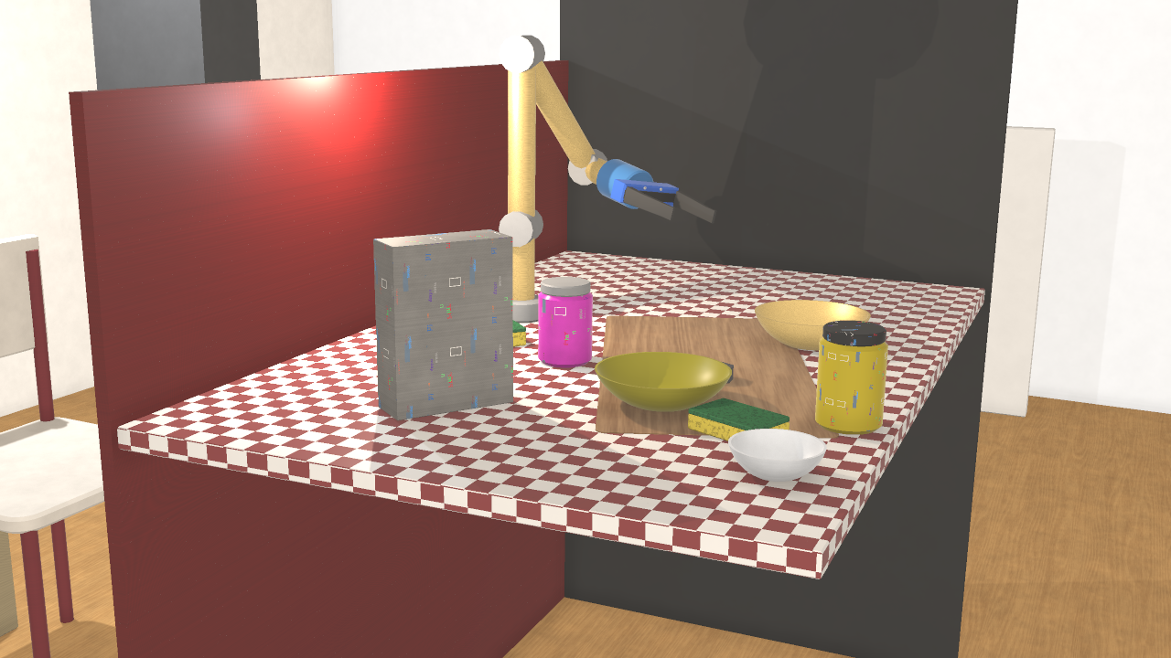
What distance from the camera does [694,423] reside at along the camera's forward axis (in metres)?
1.51

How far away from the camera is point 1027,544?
3190 millimetres

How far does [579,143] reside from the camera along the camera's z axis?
6.924 ft

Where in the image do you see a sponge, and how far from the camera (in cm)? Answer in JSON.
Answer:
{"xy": [732, 419], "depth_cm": 147.9}

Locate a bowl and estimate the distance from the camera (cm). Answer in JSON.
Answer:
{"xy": [777, 449], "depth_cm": 141.4}

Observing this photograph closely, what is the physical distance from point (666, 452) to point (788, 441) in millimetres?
139

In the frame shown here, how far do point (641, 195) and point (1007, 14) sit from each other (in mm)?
786

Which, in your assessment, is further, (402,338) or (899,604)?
(899,604)

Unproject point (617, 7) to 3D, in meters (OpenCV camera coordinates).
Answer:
(0.065, -0.644, 2.511)

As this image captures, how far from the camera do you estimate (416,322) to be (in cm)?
152.8

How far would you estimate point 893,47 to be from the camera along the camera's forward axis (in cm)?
231.5

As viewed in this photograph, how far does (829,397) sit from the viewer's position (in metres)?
1.50

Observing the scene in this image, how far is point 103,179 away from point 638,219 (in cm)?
132.6

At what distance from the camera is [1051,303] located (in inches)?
171.51

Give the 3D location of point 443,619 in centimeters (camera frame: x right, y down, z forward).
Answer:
(-26.5, 54.1, 233.5)

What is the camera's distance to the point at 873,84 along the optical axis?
92.28 inches

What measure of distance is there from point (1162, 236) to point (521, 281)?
2.94 metres

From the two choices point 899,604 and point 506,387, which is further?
point 899,604

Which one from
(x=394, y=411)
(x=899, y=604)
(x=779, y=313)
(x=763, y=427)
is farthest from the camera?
(x=899, y=604)
